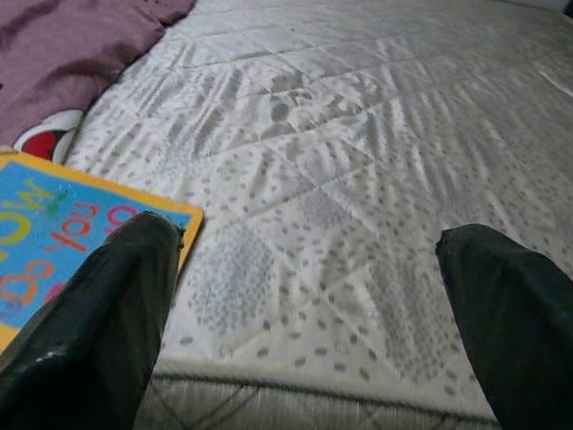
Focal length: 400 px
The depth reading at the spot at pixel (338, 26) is 80 centimeters.
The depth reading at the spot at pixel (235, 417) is 25 centimeters.
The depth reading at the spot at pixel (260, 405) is 26 centimeters.
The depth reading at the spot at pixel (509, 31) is 103 centimeters.
